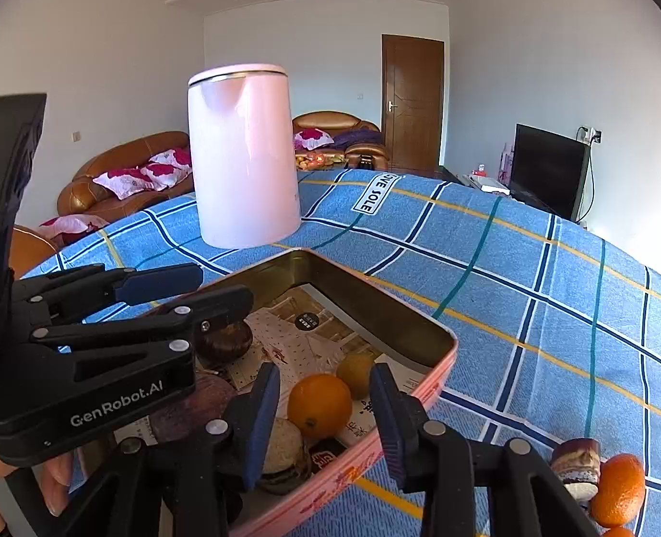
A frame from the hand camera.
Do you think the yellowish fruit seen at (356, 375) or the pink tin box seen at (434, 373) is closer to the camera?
I'd say the pink tin box.
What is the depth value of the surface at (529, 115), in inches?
63.4 inches from the camera.
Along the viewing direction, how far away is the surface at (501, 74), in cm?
188.0 centimetres.
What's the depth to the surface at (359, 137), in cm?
Estimated at 322.4 centimetres.
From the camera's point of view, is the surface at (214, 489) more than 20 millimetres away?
yes
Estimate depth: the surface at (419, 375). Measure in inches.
Roughly 6.9 inches.
